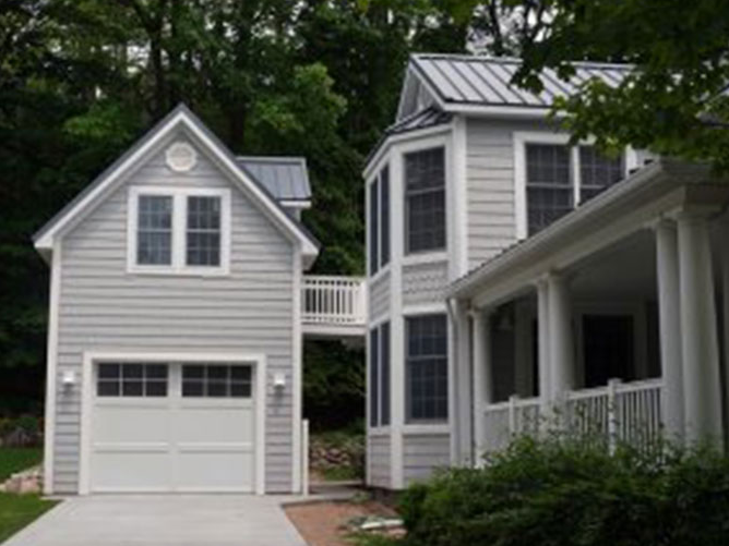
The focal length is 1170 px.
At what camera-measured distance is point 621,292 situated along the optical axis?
54.0 feet

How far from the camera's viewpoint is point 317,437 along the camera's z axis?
29.4 meters

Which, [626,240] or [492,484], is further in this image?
[626,240]

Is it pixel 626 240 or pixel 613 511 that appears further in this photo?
pixel 626 240

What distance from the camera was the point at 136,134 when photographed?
32.9 m

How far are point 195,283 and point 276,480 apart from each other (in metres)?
3.80

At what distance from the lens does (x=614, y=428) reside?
11516 mm

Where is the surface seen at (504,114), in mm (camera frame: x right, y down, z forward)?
(2190, -2471, 18356)

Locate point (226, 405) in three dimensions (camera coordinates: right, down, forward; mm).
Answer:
(-2469, 2382, 20869)

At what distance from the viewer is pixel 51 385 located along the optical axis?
66.2 ft

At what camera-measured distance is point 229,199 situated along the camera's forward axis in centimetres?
2124

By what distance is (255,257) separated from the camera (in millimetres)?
21245

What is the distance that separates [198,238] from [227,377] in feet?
8.50

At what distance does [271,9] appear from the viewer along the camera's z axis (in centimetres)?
3550

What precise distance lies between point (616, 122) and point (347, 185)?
26.1 meters

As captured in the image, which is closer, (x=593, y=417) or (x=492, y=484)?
(x=492, y=484)

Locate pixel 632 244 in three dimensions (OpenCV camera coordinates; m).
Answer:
(2.67, -0.28, 11.73)

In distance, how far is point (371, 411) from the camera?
20532 mm

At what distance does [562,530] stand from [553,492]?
28 cm

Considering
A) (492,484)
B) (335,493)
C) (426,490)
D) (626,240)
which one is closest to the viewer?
(492,484)

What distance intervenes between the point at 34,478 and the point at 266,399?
14.0 ft

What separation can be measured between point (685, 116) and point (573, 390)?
6276 millimetres

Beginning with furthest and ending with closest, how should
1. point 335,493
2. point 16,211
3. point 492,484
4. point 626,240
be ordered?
1. point 16,211
2. point 335,493
3. point 626,240
4. point 492,484
